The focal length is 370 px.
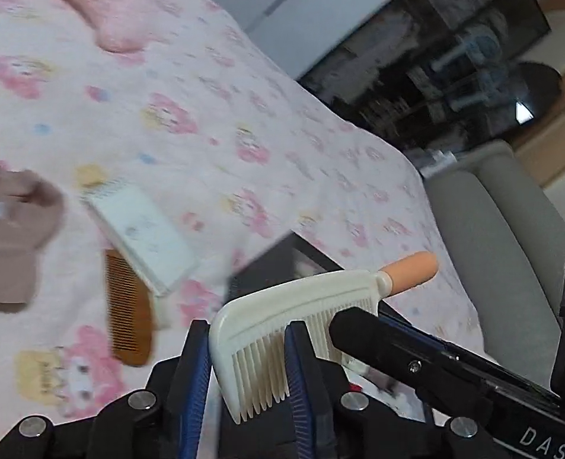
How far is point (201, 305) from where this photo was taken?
1.222 feet

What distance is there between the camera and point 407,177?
4.048 ft

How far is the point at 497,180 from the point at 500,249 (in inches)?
14.63

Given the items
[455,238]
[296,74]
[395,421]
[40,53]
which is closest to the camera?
[395,421]

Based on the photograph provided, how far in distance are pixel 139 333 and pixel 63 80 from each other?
31.1 cm

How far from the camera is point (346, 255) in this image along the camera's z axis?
688mm

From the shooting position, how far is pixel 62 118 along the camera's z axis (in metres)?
0.33

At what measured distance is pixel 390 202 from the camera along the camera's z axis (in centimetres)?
105.1

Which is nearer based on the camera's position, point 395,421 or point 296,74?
point 395,421

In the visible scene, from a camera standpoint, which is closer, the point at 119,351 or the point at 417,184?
the point at 119,351

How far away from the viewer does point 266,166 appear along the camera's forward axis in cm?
63.1

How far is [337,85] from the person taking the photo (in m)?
1.96

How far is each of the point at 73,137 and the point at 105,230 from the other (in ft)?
0.38

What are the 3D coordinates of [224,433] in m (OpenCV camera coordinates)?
(-0.049, 0.186, 0.293)

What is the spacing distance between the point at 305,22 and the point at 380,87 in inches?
22.66

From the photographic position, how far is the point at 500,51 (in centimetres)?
176.6

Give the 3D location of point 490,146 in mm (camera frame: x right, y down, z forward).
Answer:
(937, -372, 1416)
